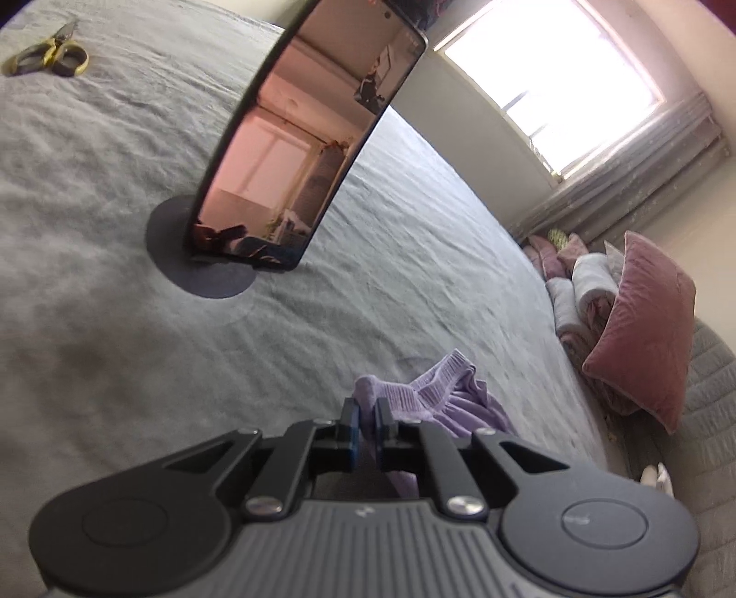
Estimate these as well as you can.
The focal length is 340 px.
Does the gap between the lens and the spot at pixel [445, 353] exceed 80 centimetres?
No
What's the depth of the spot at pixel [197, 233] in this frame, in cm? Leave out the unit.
14.7
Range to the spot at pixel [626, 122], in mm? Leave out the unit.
1750
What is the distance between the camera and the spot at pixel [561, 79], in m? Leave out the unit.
1.791
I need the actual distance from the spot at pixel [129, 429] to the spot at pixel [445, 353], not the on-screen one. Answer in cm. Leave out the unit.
30.5
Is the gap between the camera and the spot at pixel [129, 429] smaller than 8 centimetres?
No
